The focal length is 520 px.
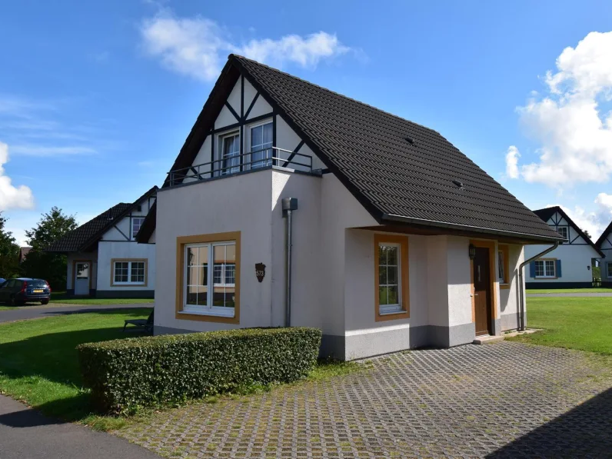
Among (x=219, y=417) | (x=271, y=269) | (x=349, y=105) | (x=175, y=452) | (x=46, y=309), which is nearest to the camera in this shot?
(x=175, y=452)

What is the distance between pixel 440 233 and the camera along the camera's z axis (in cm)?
1140

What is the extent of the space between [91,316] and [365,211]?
15419 millimetres

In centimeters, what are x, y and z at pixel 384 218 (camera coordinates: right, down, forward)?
(142, -20, 931)

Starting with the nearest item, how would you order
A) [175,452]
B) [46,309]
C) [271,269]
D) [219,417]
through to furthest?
1. [175,452]
2. [219,417]
3. [271,269]
4. [46,309]

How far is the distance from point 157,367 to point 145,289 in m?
28.4

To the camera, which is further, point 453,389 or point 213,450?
point 453,389

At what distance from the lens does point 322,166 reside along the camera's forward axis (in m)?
11.2

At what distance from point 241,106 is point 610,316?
15423 mm

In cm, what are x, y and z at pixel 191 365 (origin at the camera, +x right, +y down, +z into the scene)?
(-162, 193, 740)

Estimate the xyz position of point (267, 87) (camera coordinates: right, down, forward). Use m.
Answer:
(-0.89, -3.35, 12.22)

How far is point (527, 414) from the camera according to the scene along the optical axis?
22.0 ft

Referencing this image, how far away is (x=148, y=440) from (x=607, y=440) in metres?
5.09

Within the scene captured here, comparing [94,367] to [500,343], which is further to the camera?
[500,343]

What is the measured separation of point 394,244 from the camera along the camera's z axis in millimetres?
11617

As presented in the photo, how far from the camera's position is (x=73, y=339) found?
14394 mm

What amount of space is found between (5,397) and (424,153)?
11931mm

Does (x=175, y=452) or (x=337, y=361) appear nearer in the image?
(x=175, y=452)

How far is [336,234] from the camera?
10628 millimetres

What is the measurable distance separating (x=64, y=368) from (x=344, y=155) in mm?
7143

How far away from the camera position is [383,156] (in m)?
12.8

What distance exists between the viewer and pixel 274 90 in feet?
40.4

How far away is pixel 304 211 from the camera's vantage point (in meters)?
10.7
